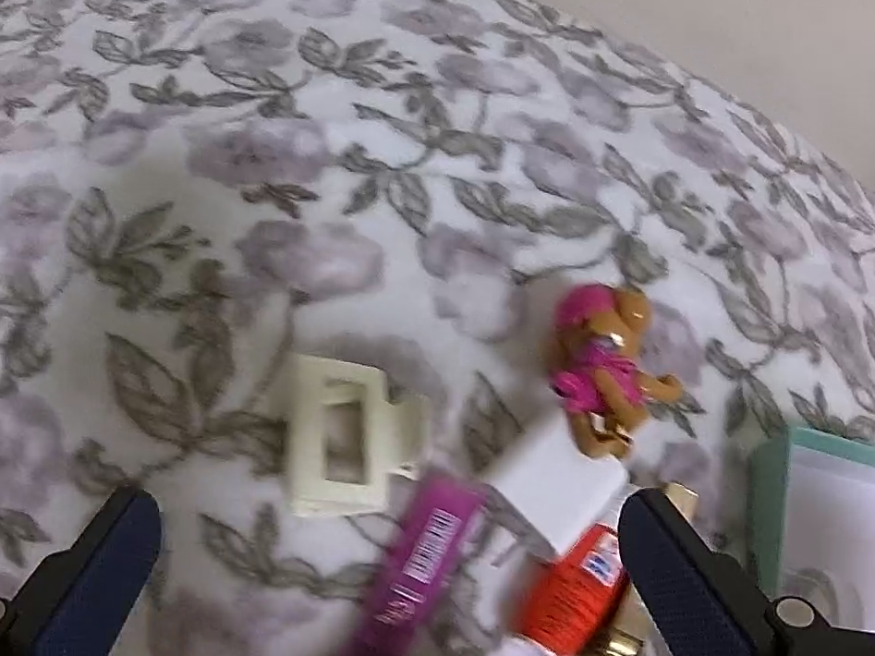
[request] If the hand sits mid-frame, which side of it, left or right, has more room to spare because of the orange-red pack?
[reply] left
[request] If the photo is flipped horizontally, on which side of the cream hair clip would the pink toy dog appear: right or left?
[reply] left
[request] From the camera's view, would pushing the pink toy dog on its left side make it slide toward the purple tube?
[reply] no
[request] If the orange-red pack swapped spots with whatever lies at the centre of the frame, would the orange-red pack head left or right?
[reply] left
